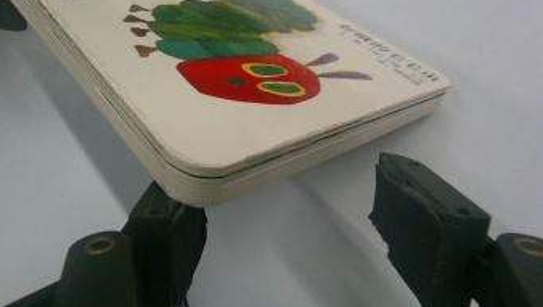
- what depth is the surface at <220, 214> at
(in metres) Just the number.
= 0.141
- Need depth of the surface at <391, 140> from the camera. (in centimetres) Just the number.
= 14.1
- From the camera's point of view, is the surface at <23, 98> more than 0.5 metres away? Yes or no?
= No
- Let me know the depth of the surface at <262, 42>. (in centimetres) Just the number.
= 12.4
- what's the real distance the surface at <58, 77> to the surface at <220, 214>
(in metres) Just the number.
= 0.144
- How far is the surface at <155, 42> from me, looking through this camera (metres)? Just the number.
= 0.100
